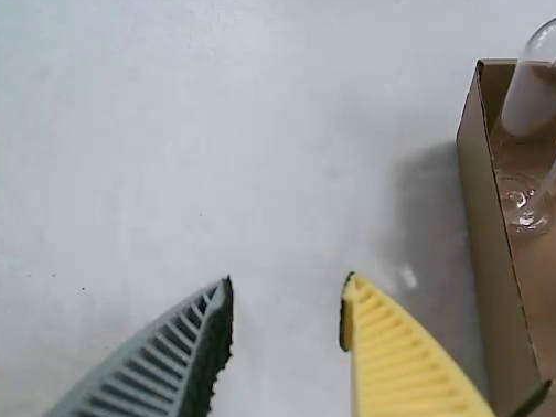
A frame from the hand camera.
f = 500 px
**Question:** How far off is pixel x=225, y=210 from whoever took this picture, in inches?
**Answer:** 9.9 in

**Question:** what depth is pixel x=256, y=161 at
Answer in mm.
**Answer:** 269 mm

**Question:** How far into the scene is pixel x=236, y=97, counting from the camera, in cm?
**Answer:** 30.3 cm

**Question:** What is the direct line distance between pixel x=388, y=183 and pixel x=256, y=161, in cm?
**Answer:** 7.1 cm

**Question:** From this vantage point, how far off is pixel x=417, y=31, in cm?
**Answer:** 33.1 cm

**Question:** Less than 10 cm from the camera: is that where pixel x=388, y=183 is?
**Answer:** no

